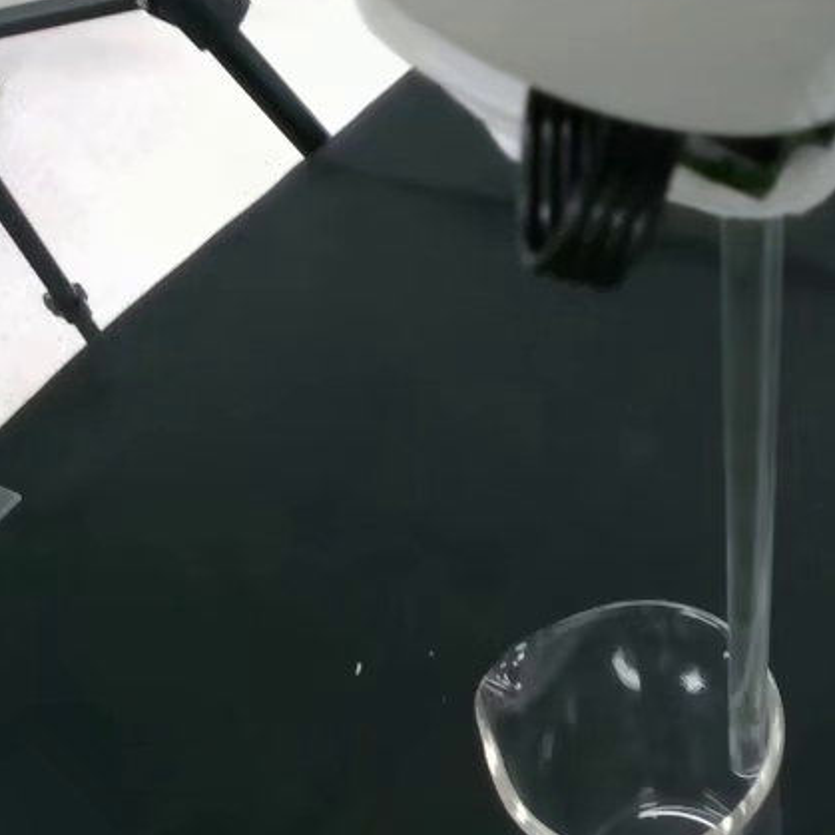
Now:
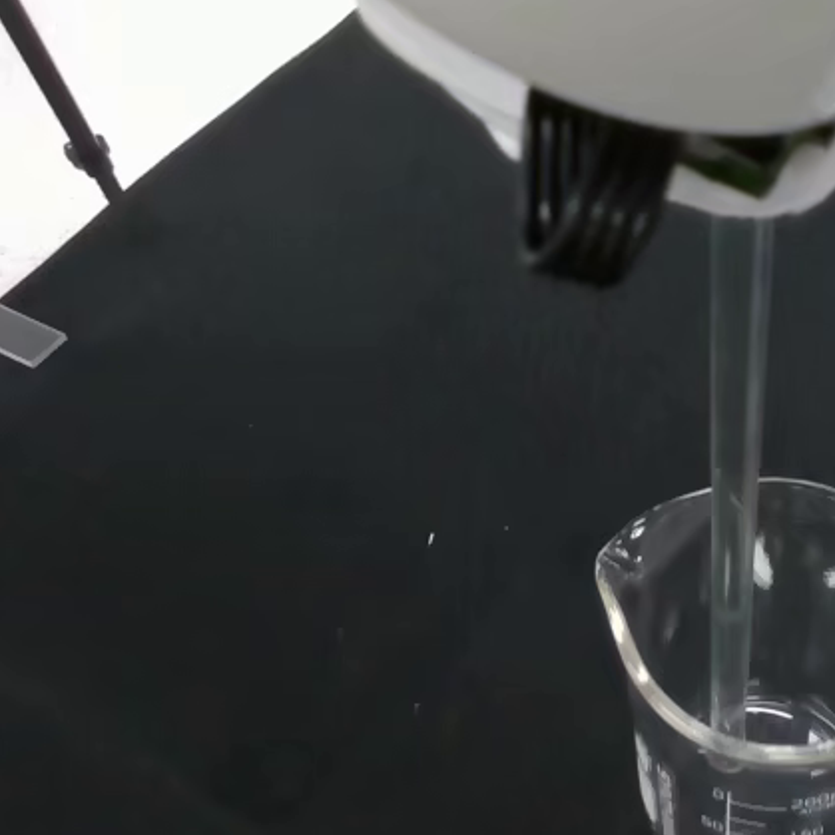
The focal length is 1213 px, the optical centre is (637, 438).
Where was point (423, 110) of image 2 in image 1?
[355, 256]
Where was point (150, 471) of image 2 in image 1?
[98, 621]
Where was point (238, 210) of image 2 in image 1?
[181, 363]
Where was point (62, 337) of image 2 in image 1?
[17, 498]
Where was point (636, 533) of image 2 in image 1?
[518, 659]
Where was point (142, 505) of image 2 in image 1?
[90, 654]
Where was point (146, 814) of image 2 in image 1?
out of view
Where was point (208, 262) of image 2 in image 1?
[153, 415]
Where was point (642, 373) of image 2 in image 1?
[559, 493]
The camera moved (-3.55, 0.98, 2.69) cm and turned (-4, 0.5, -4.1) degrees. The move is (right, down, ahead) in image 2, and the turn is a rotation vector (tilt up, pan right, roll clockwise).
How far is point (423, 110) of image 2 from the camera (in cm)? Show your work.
Match in image 1: (355, 256)
Lens distortion: small
With the camera's turn undone = (355, 256) rotated by (4, -0.5, 4.1) degrees = (357, 147)
Disparity in x = 357 - 423 = -66 px
Pixels from centre = 357 - 637 = -280 px
Depth = (focal length · move right - pixels from centre · move ahead) / disparity = (1213 · (-3.55) - (-280) · 2.69) / (-66) = (-4306.15 - (-753.2)) / (-66) = -3552.95 / (-66) = 53.8 cm
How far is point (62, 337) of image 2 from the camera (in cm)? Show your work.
Match in image 1: (17, 498)
Lens distortion: too large to triangulate
Depth by eye ≈ 45.7 cm
